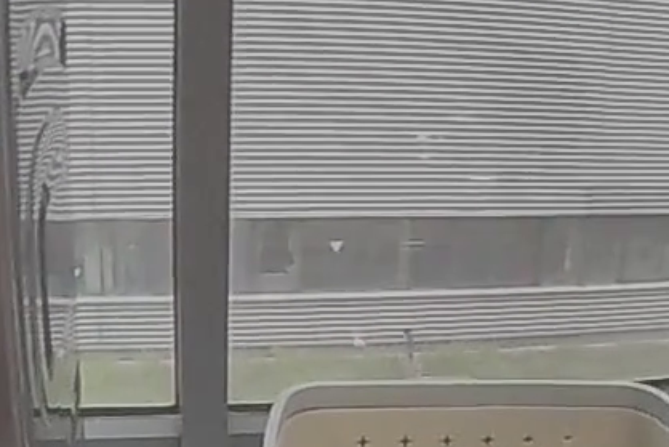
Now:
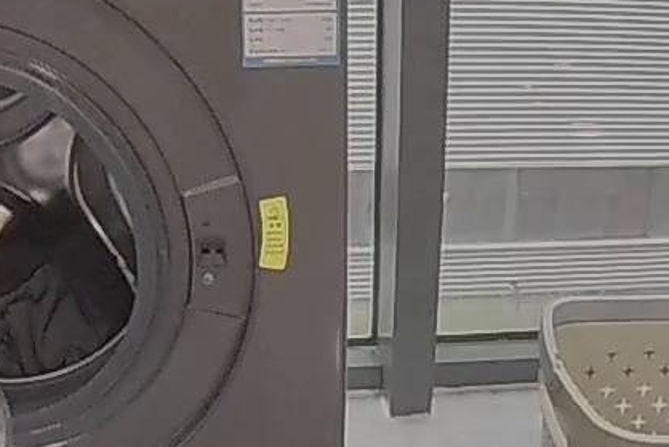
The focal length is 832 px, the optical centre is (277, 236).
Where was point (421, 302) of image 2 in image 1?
[210, 373]
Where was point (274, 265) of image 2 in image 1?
out of view
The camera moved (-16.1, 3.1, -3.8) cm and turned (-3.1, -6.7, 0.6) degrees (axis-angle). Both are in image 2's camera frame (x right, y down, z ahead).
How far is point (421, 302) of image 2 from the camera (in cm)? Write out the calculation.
In image 1: (210, 373)
Lens distortion: small
Without the rotation = (210, 373) rotated by (3.1, 6.7, -0.6) degrees = (309, 327)
Disparity in x = 309 - 421 = -112 px
Pixels from centre = 309 - 277 = 32 px
Depth = (focal length * move right - pixels from centre * move ahead) / disparity = (832 * (-16.1) - 32 * (-3.8)) / (-112) = (-13395.2 - (-121.6)) / (-112) = -13273.6 / (-112) = 118.5 cm
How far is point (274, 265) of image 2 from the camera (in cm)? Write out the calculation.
In image 1: out of view, so can't triangulate
Estimated depth: about 60.3 cm
